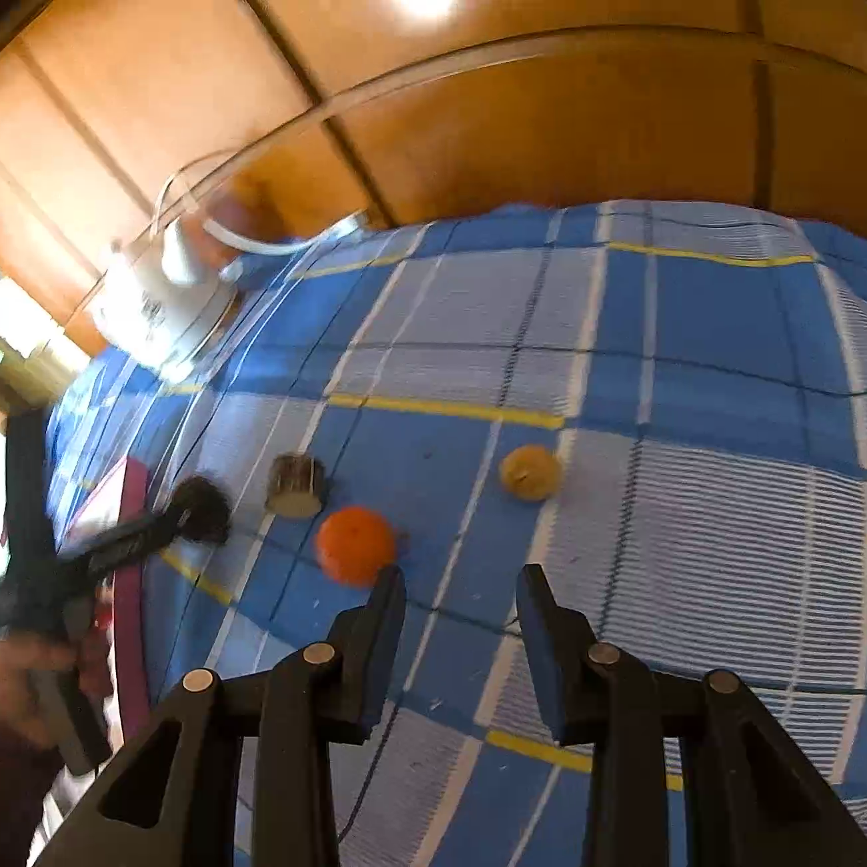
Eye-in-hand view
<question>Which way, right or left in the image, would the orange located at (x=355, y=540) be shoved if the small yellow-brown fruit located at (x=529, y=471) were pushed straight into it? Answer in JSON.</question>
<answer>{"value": "left"}</answer>
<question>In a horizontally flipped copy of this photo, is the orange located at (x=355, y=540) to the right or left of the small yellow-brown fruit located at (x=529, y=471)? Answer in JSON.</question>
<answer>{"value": "right"}</answer>
